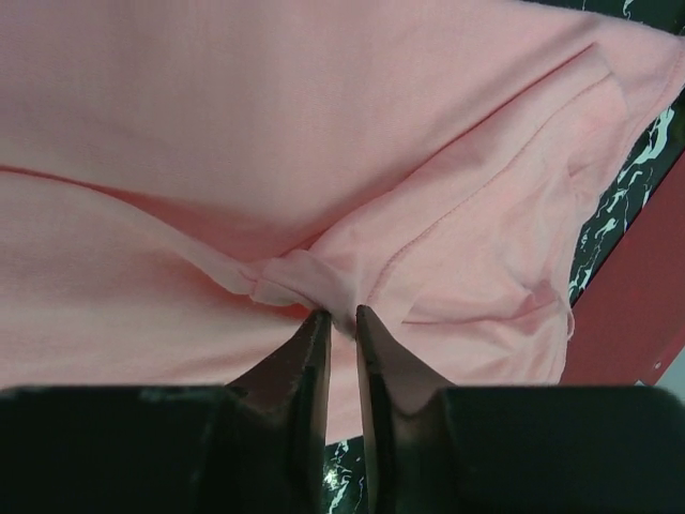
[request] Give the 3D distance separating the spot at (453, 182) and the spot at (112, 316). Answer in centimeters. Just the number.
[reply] 12.6
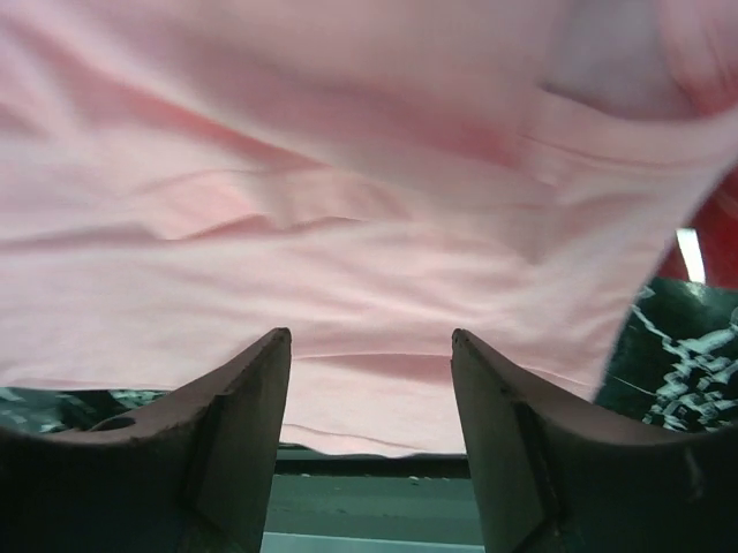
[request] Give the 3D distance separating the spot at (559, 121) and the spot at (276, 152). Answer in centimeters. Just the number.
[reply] 9.4
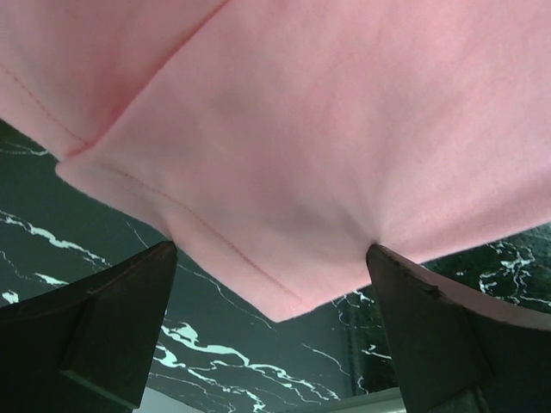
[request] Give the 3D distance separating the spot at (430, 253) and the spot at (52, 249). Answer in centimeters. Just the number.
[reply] 18.2
